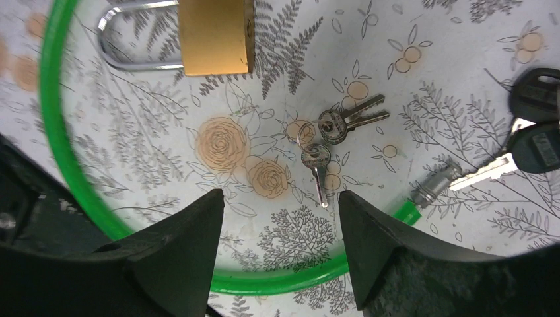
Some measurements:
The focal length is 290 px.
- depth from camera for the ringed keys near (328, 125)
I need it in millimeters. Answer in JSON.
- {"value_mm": 182}
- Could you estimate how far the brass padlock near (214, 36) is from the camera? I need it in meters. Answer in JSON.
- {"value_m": 0.174}
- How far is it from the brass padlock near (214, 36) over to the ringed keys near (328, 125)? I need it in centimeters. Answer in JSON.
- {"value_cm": 8.9}
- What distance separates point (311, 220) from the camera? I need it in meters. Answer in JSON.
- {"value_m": 0.197}
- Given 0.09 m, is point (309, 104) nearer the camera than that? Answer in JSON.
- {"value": false}
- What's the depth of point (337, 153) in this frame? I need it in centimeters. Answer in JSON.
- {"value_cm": 18.6}
